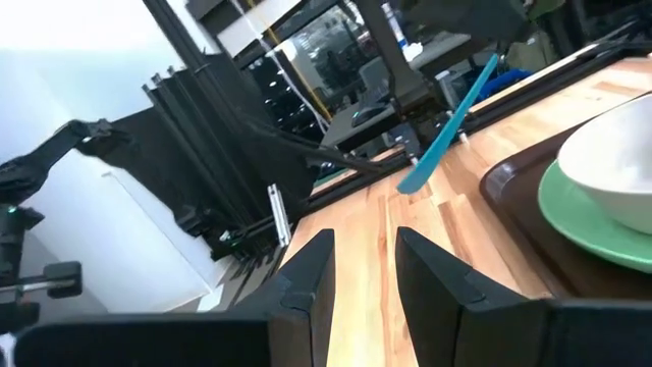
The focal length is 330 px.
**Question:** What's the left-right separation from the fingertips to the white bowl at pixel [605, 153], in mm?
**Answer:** 259 millimetres to the right

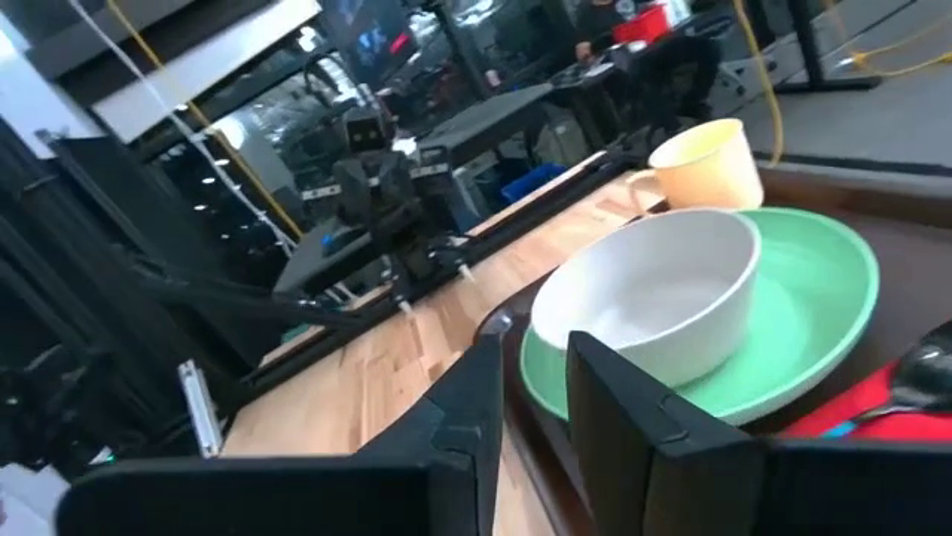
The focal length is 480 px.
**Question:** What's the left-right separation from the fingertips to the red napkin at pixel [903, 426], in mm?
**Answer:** 200 millimetres to the right

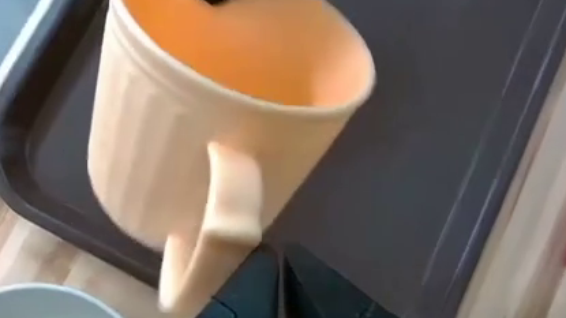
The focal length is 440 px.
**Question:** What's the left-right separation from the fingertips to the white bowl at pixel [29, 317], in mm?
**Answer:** 151 millimetres to the left

